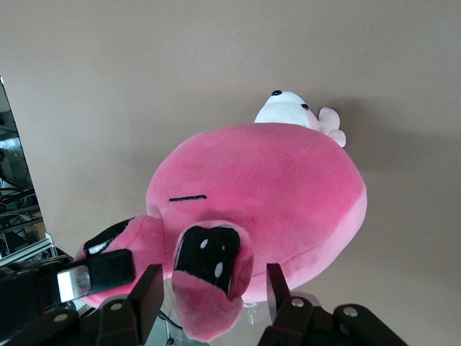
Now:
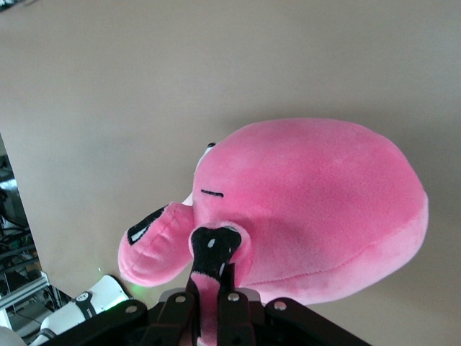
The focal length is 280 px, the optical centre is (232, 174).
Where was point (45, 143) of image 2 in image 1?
[55, 95]
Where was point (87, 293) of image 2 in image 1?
hidden
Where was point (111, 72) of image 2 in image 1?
[140, 11]
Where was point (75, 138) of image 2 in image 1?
[91, 89]
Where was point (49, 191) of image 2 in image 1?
[57, 148]
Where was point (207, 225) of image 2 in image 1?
moved
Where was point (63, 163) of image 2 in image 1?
[75, 118]
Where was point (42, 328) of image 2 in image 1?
hidden
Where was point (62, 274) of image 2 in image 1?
[68, 236]
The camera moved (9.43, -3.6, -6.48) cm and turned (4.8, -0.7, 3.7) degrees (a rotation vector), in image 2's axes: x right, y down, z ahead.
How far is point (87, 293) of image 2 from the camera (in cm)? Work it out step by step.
In image 1: hidden, so can't triangulate
Depth ≈ 94.7 cm
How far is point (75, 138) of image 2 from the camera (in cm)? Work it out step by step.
In image 1: (91, 89)
Lens distortion: small
Corrected for the turn = (91, 89) rotated by (-4.8, 0.7, -3.7) degrees = (94, 123)
Shift in x = 94 - 75 = 19 px
Pixels from centre = 94 - 232 = -138 px
Depth = (focal length · move right - pixels from centre · move ahead) / shift = (280 · 9.43 - (-138) · (-6.48)) / 19 = (2640.4 - 894.24) / 19 = 1746.16 / 19 = 91.9 cm
